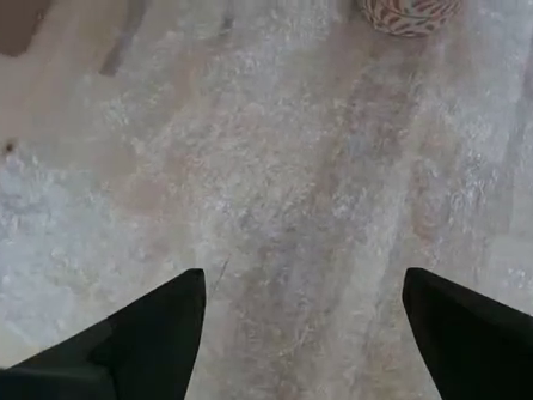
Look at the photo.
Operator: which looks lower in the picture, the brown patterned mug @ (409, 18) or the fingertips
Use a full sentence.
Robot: In the picture, the fingertips appear lower than the brown patterned mug @ (409, 18).
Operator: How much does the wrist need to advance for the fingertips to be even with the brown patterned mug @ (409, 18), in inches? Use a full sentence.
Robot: Measured along the approach axis, the fingertips are short of the brown patterned mug @ (409, 18) by 6.2in.
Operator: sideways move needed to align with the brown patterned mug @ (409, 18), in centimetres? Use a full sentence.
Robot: Lining my fingers up with the brown patterned mug @ (409, 18) takes a sideways move of 6.9cm to the right.
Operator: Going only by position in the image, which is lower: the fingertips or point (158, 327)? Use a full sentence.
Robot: Point (158, 327) is lower in the image.
